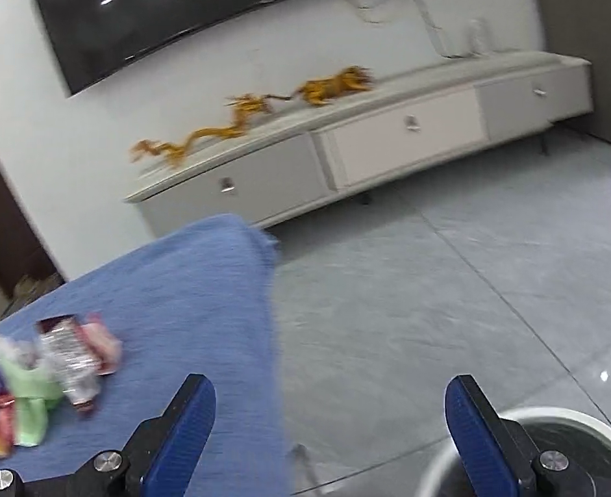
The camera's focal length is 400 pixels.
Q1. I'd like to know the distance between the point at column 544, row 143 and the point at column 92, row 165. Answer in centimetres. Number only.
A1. 181

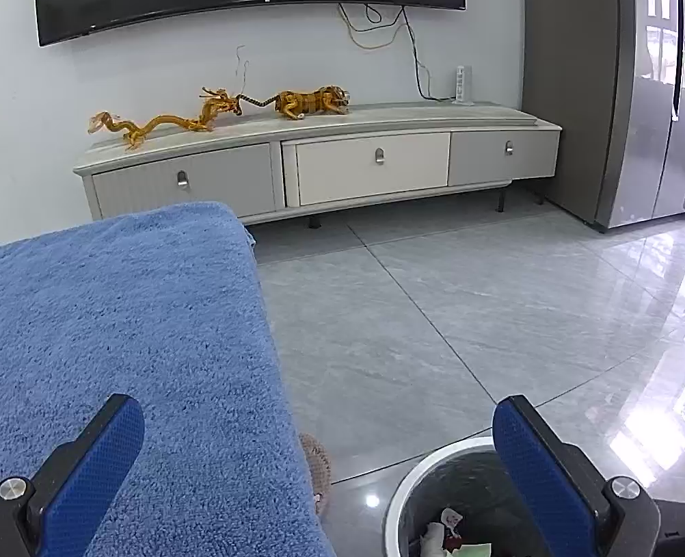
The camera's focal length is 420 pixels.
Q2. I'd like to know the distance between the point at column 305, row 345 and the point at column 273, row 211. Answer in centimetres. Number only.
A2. 52

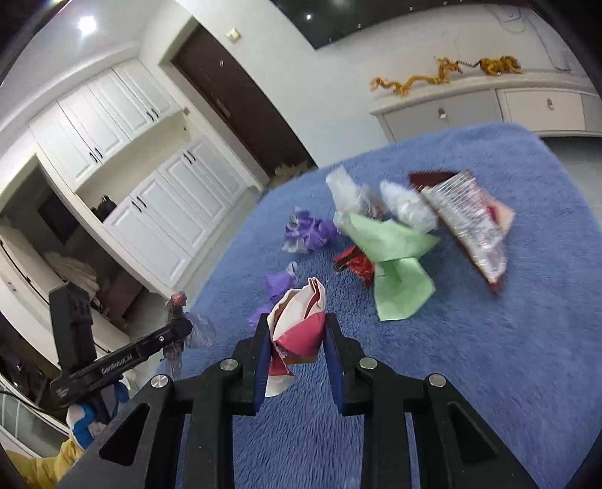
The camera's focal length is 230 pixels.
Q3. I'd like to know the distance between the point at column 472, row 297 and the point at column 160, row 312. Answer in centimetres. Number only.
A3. 230

